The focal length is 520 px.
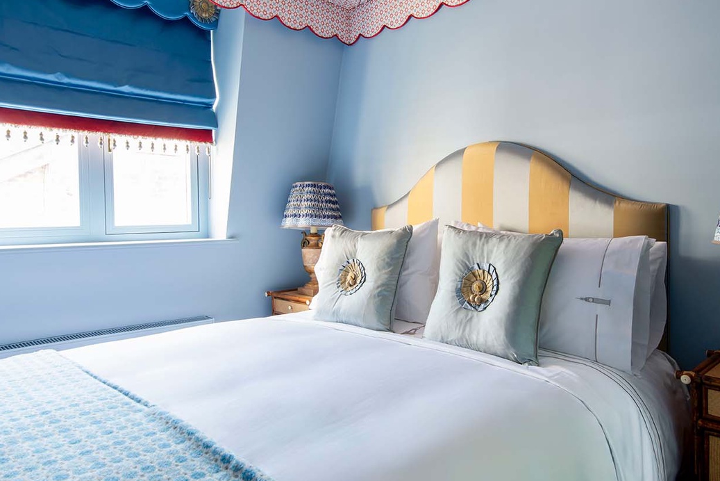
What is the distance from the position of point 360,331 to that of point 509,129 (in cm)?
123

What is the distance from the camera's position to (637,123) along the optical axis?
6.79ft

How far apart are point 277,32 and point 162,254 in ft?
4.73

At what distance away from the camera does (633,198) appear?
2.08 metres

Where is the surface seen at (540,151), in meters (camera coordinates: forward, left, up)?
(2.31, -0.81, 0.40)

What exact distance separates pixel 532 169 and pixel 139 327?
84.6 inches

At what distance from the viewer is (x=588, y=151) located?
221 cm

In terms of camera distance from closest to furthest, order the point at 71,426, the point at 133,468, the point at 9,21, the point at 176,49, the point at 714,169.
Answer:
the point at 133,468 → the point at 71,426 → the point at 714,169 → the point at 9,21 → the point at 176,49

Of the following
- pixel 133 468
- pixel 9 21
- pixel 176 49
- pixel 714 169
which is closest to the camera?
pixel 133 468

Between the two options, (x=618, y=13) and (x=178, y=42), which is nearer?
(x=618, y=13)

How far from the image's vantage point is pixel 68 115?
2.62 metres

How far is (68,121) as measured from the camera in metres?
2.62

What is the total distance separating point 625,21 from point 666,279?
1.06 meters

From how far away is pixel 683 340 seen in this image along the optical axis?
197cm

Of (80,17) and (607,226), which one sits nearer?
(607,226)

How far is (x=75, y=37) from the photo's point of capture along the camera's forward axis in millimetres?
2559

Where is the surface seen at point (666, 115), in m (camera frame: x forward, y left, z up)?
(2.00, -1.19, 0.49)

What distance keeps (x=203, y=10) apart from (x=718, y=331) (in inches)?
116

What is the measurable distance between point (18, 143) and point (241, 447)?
7.71 feet

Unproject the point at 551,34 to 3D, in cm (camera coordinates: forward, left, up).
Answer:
(234, -87, 94)

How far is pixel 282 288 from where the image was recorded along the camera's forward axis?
340 centimetres

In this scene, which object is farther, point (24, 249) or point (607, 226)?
point (24, 249)

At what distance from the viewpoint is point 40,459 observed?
1.02 metres
